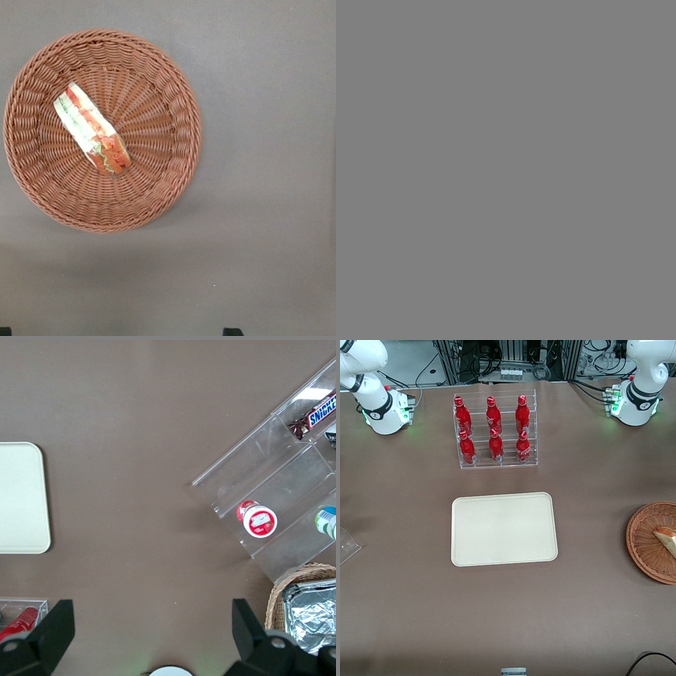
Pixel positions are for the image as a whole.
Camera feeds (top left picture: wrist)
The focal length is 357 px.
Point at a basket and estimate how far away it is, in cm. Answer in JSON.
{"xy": [159, 173], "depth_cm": 57.6}
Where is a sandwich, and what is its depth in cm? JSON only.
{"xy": [92, 129], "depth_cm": 46.5}
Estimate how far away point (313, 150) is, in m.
0.571
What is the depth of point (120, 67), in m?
0.539
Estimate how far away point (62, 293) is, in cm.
65.5
